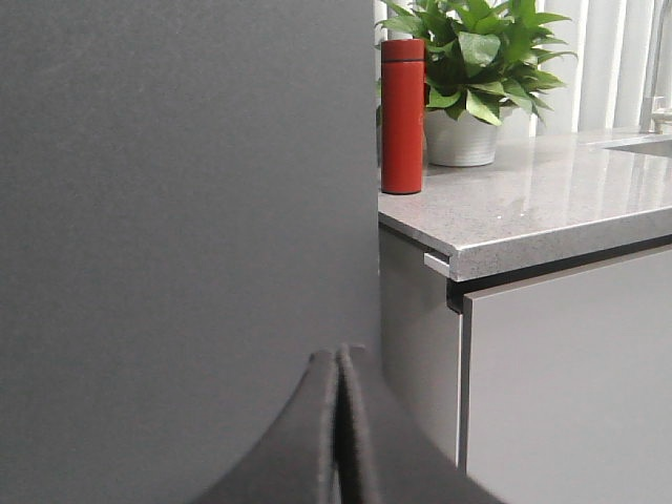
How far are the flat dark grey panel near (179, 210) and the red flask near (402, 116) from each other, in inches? roughly 18.6 in
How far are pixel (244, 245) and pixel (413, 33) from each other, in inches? roughly 25.2 in
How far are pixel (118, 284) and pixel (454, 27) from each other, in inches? roughly 29.5 in
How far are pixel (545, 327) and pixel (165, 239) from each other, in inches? roughly 21.1 in
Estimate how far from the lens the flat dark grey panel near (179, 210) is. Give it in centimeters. Depth: 45.4 cm.
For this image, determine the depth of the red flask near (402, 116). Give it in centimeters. 82.0 cm or so.
